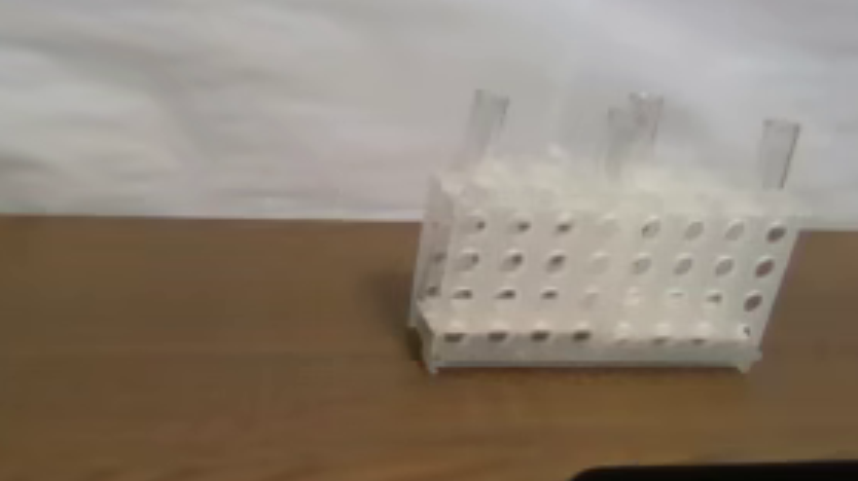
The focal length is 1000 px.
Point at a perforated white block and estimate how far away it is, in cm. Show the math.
Position in the image: (594, 269)
Edge pixels: (418, 265), (785, 265)
Span in the image = 785 - 418 = 367 px
Physical span ≈ 18.4 cm
Distance = focal length * physical span / span in the image = 1000 * 18.4 / 367 = 50.1 cm
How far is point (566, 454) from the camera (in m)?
0.45
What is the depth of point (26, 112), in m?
0.58
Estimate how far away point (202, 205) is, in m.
0.63
